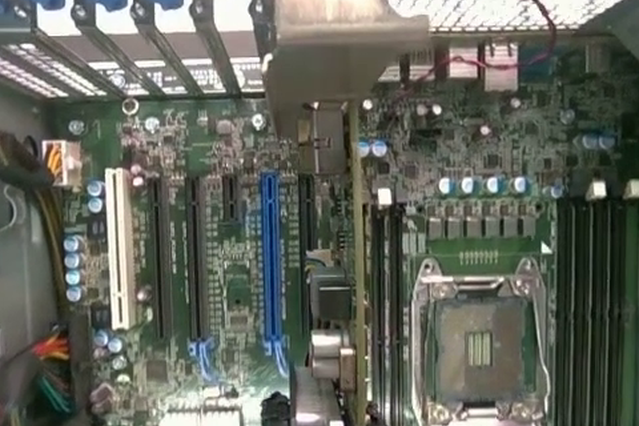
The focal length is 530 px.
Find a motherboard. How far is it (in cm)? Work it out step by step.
Position in the image: (203, 225)
Edges: (67, 278), (634, 278)
Size in pixels = 634 - 67 = 567 px
True size ≈ 31.6 cm
Distance from the camera = focal length * true size / size in pixels = 530 * 31.6 / 567 = 29.5 cm
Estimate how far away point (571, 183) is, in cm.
28.3
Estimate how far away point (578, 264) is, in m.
0.29
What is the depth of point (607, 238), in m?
0.29
